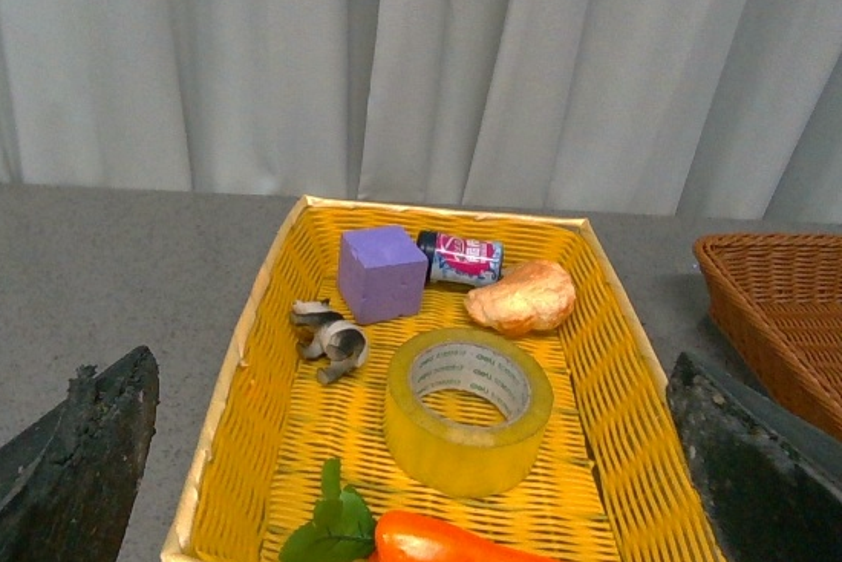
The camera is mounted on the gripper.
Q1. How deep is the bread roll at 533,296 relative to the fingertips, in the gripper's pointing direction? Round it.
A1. 33 cm

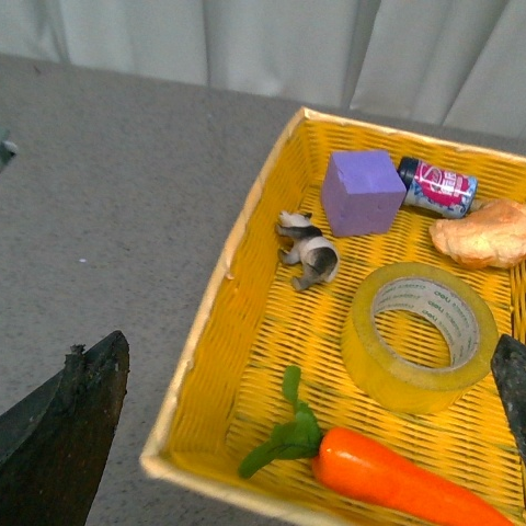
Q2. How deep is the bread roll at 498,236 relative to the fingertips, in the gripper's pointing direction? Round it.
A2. 27 cm

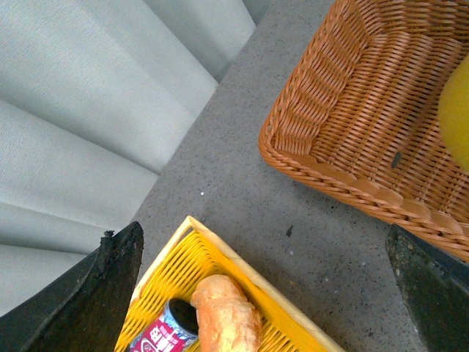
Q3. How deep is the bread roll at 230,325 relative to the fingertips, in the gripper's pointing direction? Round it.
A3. 7 cm

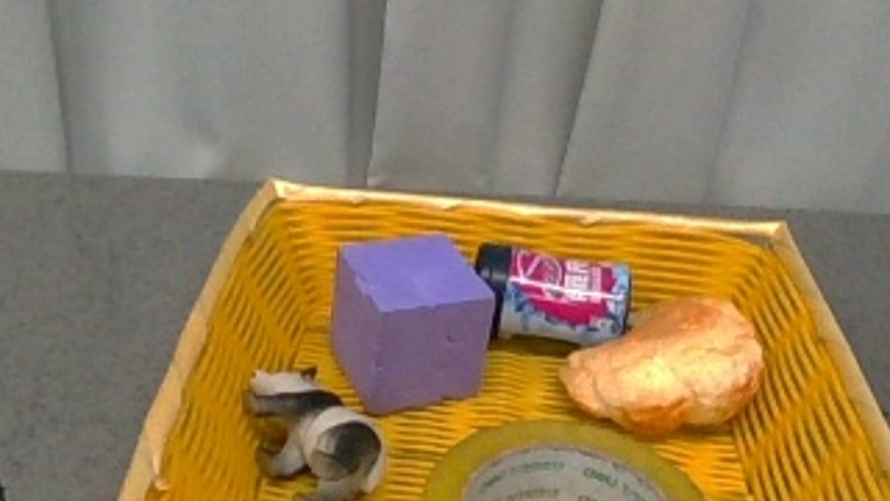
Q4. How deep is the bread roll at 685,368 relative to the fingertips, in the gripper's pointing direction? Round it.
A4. 33 cm

